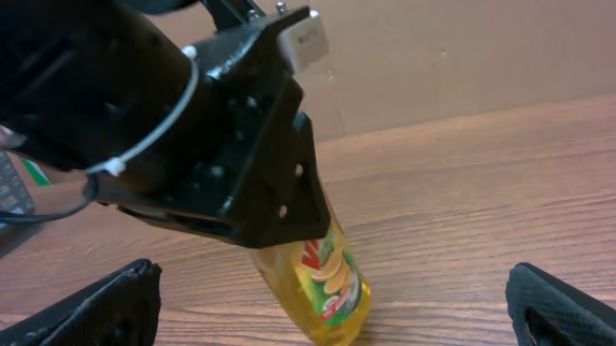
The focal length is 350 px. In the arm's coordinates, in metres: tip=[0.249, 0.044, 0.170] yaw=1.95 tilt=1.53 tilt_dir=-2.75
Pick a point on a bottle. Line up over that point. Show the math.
Bottle: at (309, 270)
Going straight down, the gripper lands: below the image
Offset right in the image ~ -0.038 m
Offset up in the image ~ 0.078 m
Image right, in the arm's axes = (cos(yaw), sin(yaw)) = (cos(1.95), sin(1.95)) = (-0.370, 0.929)
Image up, in the arm's axes = (-sin(yaw), cos(yaw)) = (-0.929, -0.370)
Move = offset right * image right + offset up * image up = -0.038 * (-0.370, 0.929) + 0.078 * (-0.929, -0.370) = (-0.058, -0.064) m
Target = tip + move = (0.249, 0.044) + (-0.058, -0.064) = (0.191, -0.020) m
Distance to move = sqrt((-0.058)**2 + (-0.064)**2) = 0.086 m
Lined up before the move (within 0.02 m)? 0.086 >= 0.02, so no
